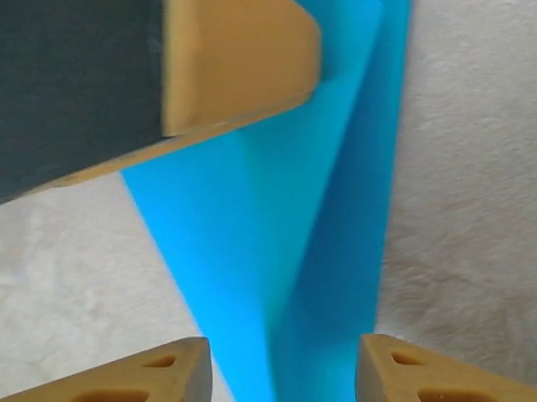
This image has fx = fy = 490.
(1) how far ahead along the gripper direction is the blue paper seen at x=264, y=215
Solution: 45 mm
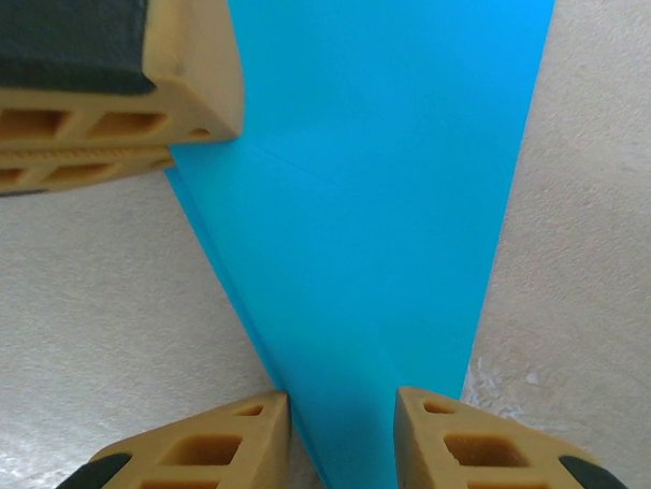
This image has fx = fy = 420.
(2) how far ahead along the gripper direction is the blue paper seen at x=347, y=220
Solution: 42 mm
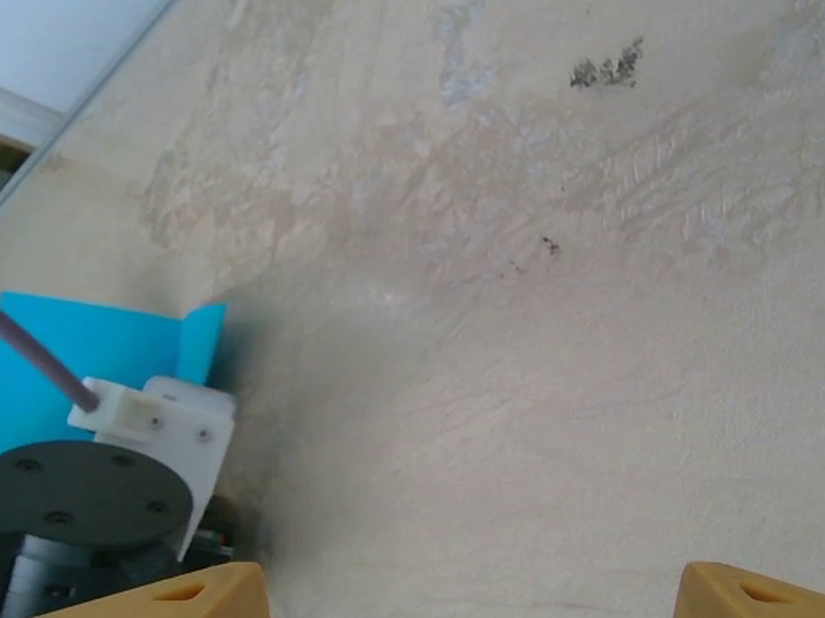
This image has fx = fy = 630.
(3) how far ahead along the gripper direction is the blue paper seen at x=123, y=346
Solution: 278 mm
